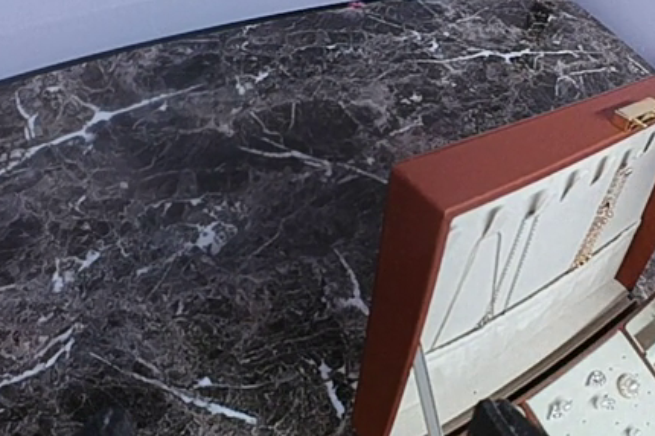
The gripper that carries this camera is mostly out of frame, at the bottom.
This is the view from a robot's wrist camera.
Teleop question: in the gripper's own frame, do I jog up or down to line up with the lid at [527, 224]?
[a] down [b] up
[a] down

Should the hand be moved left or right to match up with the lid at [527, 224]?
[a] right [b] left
[a] right

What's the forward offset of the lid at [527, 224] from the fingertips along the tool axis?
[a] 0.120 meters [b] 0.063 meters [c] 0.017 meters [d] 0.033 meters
[a] 0.120 meters

